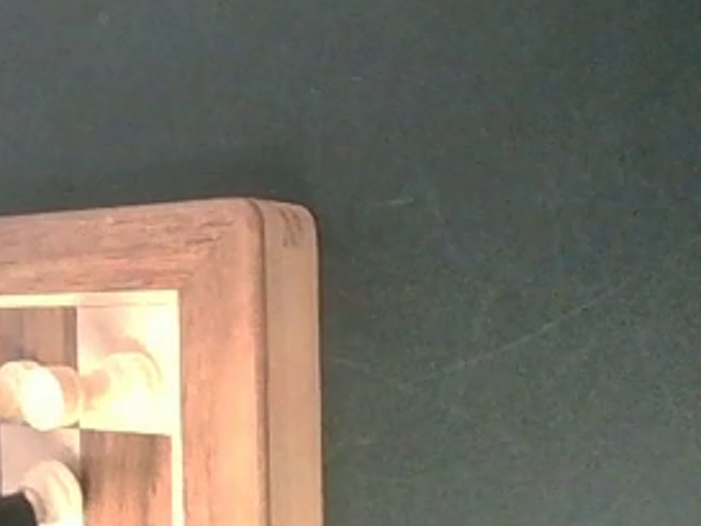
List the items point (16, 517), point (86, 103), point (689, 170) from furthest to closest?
1. point (86, 103)
2. point (16, 517)
3. point (689, 170)

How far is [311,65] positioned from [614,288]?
90mm

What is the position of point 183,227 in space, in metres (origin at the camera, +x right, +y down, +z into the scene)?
(-0.038, -0.008, 0.230)

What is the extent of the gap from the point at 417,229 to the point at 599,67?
0.168 feet

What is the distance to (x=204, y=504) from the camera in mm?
225

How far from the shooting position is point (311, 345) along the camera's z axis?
0.774ft

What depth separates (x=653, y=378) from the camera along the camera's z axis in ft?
0.656

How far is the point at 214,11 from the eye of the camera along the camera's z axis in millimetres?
259

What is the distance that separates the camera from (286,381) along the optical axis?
0.745 feet

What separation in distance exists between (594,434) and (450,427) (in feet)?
0.105

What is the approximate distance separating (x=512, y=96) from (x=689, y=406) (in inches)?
2.89

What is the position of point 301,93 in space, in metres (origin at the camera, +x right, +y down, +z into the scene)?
(-0.012, -0.040, 0.244)

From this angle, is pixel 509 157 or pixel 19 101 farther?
pixel 19 101

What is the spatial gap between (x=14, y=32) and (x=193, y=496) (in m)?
0.155

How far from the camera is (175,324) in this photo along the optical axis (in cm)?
23.1

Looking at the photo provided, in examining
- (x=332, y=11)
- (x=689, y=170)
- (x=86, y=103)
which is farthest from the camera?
(x=86, y=103)

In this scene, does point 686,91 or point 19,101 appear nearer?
point 686,91

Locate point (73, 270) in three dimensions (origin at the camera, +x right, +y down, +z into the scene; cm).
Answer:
(-6.9, 0.2, 24.8)

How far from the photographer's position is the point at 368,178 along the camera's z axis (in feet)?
0.769

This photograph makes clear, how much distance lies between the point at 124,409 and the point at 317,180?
0.072 meters

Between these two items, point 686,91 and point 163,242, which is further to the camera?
point 163,242

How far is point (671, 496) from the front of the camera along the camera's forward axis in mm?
197

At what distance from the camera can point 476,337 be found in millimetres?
219
